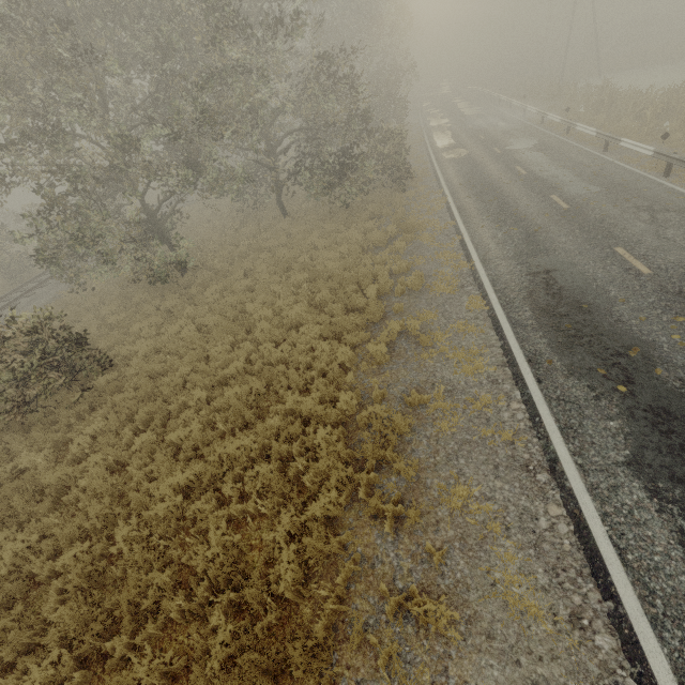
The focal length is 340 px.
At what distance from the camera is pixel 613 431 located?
5660 mm

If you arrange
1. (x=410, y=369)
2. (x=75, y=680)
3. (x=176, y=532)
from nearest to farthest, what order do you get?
(x=75, y=680), (x=176, y=532), (x=410, y=369)

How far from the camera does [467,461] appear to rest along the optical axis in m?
6.05

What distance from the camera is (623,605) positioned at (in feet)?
13.3

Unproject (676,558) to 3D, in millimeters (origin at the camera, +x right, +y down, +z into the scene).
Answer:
(4143, 2671, 4242)

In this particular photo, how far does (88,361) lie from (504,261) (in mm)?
14115

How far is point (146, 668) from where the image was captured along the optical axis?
450 cm

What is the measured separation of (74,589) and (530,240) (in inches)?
553

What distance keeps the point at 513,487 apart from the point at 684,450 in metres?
2.53

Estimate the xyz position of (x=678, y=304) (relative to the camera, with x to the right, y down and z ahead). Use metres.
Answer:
(7.33, -0.83, 7.48)

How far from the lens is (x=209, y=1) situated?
10055 mm

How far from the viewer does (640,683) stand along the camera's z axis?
3.63m

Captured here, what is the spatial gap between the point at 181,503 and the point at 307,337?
5037 mm

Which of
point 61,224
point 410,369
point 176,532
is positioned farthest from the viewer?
point 61,224

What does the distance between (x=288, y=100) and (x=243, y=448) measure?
15.4 meters

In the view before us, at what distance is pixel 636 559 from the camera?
14.3 feet

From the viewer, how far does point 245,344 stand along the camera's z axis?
407 inches

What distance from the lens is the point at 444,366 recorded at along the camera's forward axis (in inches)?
315

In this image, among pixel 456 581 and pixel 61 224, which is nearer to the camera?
pixel 456 581

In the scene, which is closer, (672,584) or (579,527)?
(672,584)

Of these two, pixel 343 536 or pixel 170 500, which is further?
pixel 170 500

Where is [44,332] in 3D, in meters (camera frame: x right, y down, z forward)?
(-7.88, -0.27, 9.05)
